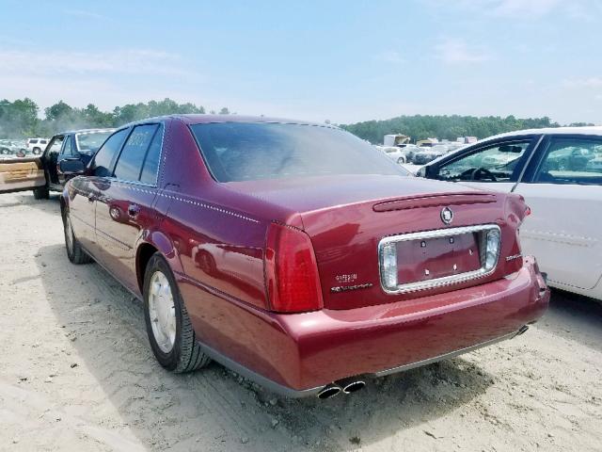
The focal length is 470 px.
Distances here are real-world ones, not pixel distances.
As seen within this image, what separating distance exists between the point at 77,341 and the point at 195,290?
5.02 feet

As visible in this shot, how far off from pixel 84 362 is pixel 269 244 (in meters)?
1.89

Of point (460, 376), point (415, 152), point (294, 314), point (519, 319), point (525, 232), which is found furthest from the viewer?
point (415, 152)

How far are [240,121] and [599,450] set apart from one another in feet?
8.63

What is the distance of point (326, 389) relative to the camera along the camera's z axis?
1890 mm

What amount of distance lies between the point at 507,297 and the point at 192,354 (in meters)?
1.70

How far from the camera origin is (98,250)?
4074 millimetres

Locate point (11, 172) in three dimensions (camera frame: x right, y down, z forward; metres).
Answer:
(-6.70, -1.23, 10.98)

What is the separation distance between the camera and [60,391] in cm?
269

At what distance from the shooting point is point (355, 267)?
194 centimetres

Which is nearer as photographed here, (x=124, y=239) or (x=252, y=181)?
(x=252, y=181)

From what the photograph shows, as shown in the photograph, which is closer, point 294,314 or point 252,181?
point 294,314

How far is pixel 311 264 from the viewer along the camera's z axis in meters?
1.88

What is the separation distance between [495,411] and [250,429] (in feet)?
4.21

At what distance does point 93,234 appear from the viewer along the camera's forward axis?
13.6 feet

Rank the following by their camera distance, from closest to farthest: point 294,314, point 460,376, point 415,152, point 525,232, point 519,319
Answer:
1. point 294,314
2. point 519,319
3. point 460,376
4. point 525,232
5. point 415,152

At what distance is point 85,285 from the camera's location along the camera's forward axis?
4.58 m

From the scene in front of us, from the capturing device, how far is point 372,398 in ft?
8.50

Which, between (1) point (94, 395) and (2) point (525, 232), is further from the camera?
(2) point (525, 232)

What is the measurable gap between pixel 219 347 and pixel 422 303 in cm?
96

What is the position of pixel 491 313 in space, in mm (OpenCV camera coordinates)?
(902, 412, 2246)

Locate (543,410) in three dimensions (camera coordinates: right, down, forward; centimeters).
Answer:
(129, 98, 253)

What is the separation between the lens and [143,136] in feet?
11.5
